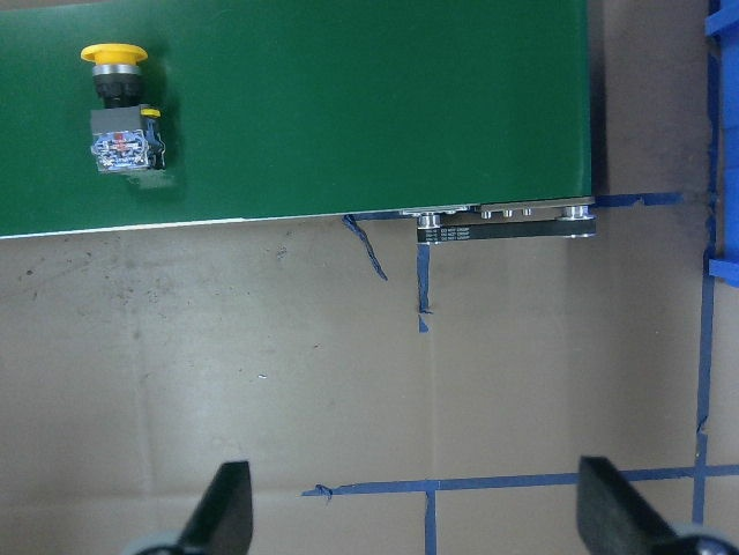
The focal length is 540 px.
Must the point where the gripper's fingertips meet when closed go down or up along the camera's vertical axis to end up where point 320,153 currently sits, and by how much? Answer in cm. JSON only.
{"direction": "up", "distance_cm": 14.3}

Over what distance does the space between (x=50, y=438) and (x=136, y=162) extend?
27.8 centimetres

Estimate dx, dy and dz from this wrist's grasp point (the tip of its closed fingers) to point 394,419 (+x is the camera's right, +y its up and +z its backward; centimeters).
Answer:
(0.8, -6.5, -30.7)

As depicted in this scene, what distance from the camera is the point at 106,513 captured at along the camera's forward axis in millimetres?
478

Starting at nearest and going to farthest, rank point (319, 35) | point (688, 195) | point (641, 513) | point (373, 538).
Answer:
1. point (641, 513)
2. point (319, 35)
3. point (688, 195)
4. point (373, 538)

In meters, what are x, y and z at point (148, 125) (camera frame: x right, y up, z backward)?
(-0.148, 0.101, -0.356)

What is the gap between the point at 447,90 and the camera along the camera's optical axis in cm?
36.3

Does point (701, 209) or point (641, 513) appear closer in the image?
point (641, 513)

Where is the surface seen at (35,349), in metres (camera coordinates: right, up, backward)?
(-0.289, -0.062, -0.459)

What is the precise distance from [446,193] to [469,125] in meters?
0.05

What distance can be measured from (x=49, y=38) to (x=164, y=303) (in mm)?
210

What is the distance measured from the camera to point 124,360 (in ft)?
1.51

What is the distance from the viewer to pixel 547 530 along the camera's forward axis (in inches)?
18.87

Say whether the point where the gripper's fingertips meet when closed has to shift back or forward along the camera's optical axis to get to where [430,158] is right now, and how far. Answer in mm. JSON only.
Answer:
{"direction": "forward", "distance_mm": 208}

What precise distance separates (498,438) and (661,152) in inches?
10.83

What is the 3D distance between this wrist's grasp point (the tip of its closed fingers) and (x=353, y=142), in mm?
257

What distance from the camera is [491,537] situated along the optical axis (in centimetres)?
48.0

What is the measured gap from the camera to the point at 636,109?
0.43 m

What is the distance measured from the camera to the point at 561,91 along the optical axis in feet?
1.19

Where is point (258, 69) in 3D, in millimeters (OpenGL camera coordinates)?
(-77, 140, -363)

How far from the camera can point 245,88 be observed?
14.36 inches

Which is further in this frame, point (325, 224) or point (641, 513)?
point (325, 224)

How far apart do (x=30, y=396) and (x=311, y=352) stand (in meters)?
0.25

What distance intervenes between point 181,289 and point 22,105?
0.17 meters

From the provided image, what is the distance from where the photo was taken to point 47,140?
14.61 inches

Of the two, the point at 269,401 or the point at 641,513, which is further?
the point at 269,401

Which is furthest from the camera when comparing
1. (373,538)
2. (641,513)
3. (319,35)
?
(373,538)
